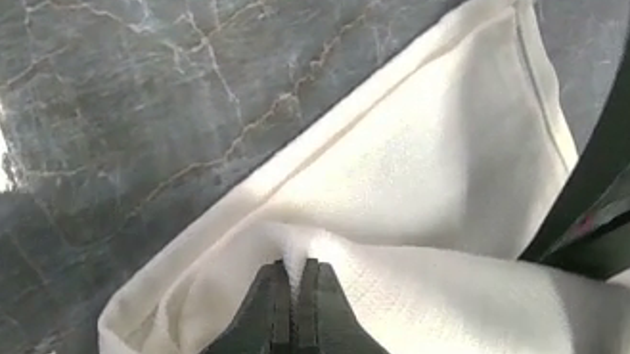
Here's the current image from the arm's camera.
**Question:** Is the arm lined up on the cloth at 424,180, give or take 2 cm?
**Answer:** No

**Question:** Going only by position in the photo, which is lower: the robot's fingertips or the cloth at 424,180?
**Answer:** The robot's fingertips are lower in the photo.

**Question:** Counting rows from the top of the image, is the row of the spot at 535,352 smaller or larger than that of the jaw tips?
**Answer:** The row number is larger for the spot at 535,352.

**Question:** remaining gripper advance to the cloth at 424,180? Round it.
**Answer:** 5 cm from the fingertips.

